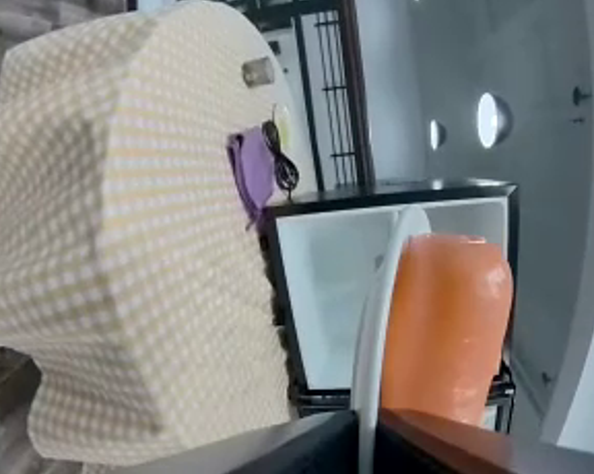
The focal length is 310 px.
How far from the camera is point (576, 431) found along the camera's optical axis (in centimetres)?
132.5

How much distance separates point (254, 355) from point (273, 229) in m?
0.212

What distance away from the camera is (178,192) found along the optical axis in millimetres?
359

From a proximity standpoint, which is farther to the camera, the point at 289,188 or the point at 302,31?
the point at 302,31

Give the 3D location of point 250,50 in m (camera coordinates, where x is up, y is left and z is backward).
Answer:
(0.374, 0.104, -0.594)

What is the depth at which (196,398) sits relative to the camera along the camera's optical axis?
0.330 m

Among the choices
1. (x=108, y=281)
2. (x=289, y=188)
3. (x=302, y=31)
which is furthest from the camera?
(x=302, y=31)

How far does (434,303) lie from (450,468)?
0.168 ft

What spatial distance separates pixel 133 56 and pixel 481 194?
508mm

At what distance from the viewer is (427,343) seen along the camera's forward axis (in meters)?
0.095

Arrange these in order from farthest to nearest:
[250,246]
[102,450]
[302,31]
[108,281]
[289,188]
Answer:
[302,31]
[289,188]
[250,246]
[102,450]
[108,281]

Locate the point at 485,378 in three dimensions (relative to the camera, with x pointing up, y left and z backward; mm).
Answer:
(-54, -69, -96)

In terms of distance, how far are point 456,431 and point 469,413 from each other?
0.033m

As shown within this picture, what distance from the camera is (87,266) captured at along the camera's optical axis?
0.248 meters

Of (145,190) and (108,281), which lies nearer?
(108,281)

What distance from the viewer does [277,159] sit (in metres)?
0.666

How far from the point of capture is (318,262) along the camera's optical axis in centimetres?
74.3

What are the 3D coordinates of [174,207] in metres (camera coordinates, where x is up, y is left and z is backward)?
(0.034, 0.136, -0.348)

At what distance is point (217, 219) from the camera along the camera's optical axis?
0.438 meters

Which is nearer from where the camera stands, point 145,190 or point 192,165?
point 145,190

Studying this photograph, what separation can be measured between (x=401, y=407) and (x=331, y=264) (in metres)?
0.643

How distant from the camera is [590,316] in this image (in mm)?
1151

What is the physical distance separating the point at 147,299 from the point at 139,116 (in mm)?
179
